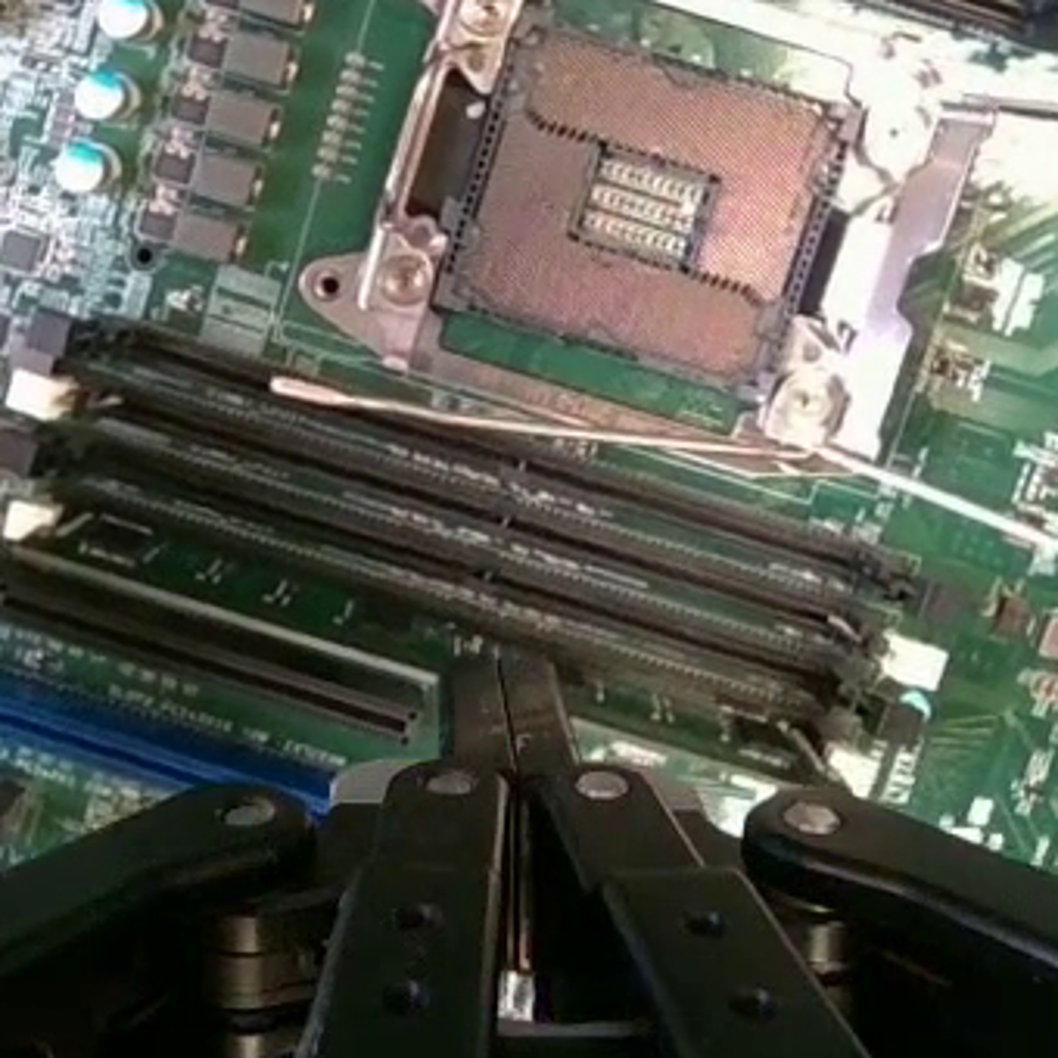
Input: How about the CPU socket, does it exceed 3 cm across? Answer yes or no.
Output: Yes.
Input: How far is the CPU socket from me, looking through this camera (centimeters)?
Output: 20.7 cm.
